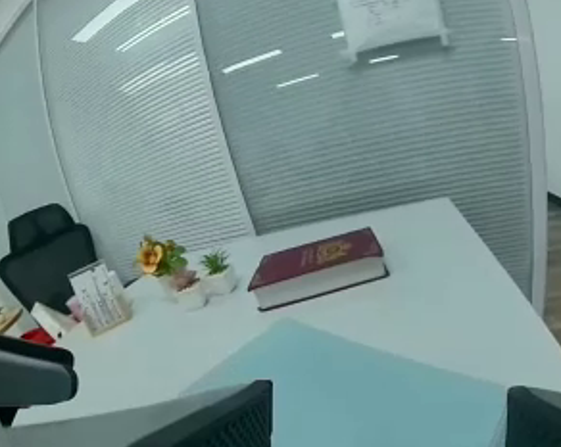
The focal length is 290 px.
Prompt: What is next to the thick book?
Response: Small potted plants are next to the book, on the white table.

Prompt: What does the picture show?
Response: A white table in an office with a thick dark red book, small potted plants, a sign and a light blue sheet, with parts of a gripper in the foreground.

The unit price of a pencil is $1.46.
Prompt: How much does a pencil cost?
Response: $1.46

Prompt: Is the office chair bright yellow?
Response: No, it's black.

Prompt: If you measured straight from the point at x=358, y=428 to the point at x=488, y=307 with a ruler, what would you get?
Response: The distance is about 22.4 cm.

